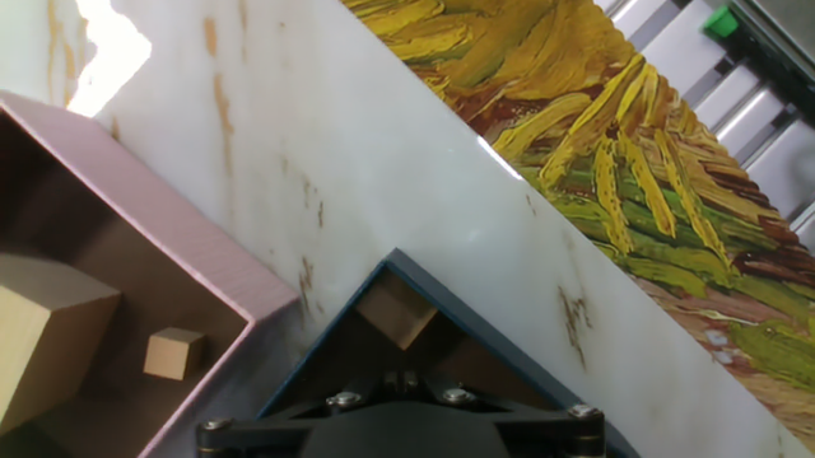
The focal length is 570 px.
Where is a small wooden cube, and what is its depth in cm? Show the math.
Pixel: (176, 344)
Endpoints: (148, 349), (201, 358)
Apparent size = √((201 − 148)² + (358 − 349)²) = 54 px
Physical size ≈ 2.5 cm
Distance = focal length × physical size ÷ apparent size = 570 × 2.5 ÷ 54 = 26.4 cm
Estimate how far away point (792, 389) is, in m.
0.289
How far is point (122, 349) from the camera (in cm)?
30.0
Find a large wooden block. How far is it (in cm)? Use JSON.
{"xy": [57, 304], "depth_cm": 25.0}
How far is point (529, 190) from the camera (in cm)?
29.2
